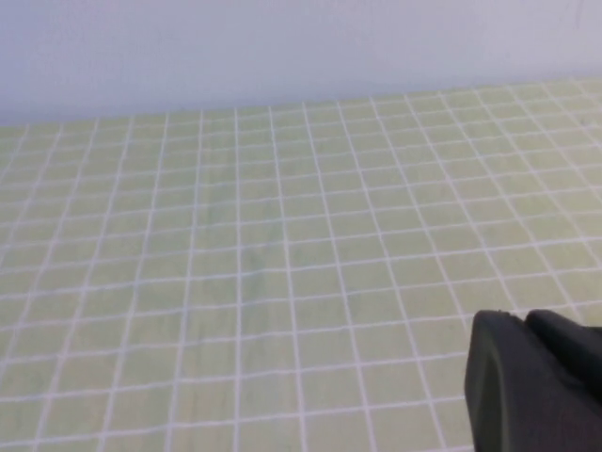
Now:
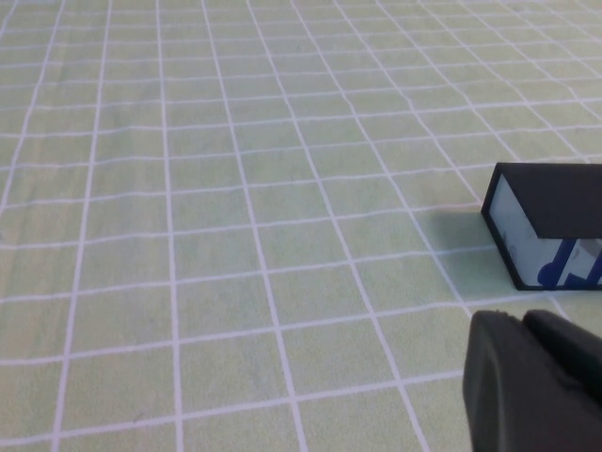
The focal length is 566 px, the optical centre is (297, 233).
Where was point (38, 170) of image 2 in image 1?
[202, 311]
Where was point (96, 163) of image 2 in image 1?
[242, 304]
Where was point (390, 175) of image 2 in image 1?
[463, 318]
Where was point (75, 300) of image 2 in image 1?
[237, 427]
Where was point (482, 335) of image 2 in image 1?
on the gripper
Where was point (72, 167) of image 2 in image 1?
[225, 307]
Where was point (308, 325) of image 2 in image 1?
out of view
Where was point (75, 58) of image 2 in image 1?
[217, 199]
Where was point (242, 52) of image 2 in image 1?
[343, 188]
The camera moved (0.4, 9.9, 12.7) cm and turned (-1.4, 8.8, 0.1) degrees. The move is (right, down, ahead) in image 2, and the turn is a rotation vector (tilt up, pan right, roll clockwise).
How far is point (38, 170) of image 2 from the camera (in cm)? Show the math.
In image 1: (202, 311)
Lens distortion: small
Corrected for the turn = (202, 311) rotated by (1.4, -8.8, -0.1) degrees = (110, 300)
Disparity in y = 300 - 170 = 130 px
Pixels from centre = 300 - 233 = 67 px
Depth = (focal length · move down - pixels from centre · move ahead) / disparity = (566 · 9.9 - 67 · 12.7) / 130 = (5603.4 - 850.9) / 130 = 4752.5 / 130 = 36.6 cm
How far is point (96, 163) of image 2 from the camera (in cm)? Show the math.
In image 1: (242, 304)
Lens distortion: small
Corrected for the turn = (242, 304) rotated by (1.4, -8.8, -0.1) degrees = (153, 292)
Disparity in y = 292 - 163 = 129 px
Pixels from centre = 292 - 233 = 59 px
Depth = (focal length · move down - pixels from centre · move ahead) / disparity = (566 · 9.9 - 59 · 12.7) / 129 = (5603.4 - 749.3) / 129 = 4854.1 / 129 = 37.6 cm
